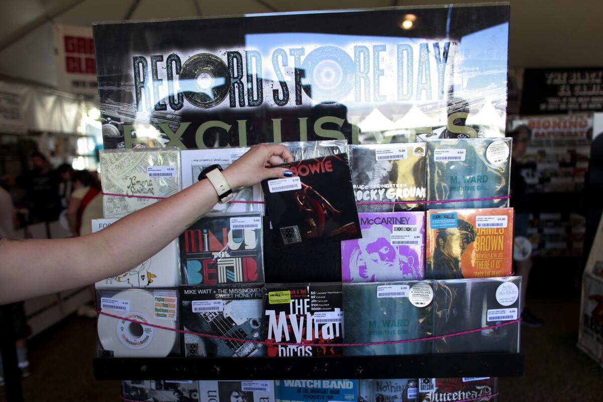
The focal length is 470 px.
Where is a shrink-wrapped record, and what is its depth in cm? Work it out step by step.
Location: (145, 269)
Opposite edges: (92, 231), (180, 275)
Size in the image = √((180 - 92)² + (275 - 231)²) = 98 px
Actual size ≈ 21.1 cm
Depth = focal length · actual size / size in the image = 470 · 21.1 / 98 = 101.2 cm
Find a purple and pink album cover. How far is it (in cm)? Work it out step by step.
Location: (386, 248)
Opposite edges: (341, 270), (424, 229)
Size in the image = √((424 - 341)² + (270 - 229)²) = 93 px
Actual size ≈ 20.0 cm
Depth = focal length · actual size / size in the image = 470 · 20.0 / 93 = 101.1 cm
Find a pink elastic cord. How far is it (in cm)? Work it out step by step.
Location: (305, 344)
Opposite edges: (94, 308), (519, 320)
Size in the image = √((519 - 94)² + (320 - 308)²) = 425 px
Actual size ≈ 90.7 cm
Depth = focal length · actual size / size in the image = 470 · 90.7 / 425 = 100.3 cm
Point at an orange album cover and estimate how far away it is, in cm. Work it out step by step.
Location: (469, 242)
Opposite edges: (425, 249), (512, 236)
Size in the image = √((512 - 425)² + (249 - 236)²) = 88 px
Actual size ≈ 18.9 cm
Depth = focal length · actual size / size in the image = 470 · 18.9 / 88 = 100.9 cm
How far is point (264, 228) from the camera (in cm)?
102.5
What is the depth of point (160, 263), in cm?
102.3
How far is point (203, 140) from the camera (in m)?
1.097
